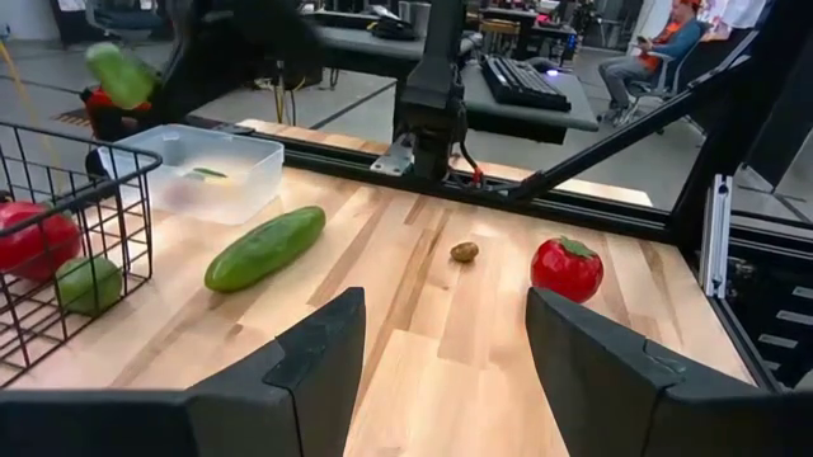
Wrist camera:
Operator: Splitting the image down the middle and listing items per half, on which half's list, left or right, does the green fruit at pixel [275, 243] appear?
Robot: Left
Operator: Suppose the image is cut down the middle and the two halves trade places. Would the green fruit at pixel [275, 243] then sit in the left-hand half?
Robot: No
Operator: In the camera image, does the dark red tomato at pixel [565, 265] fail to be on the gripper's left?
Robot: Yes
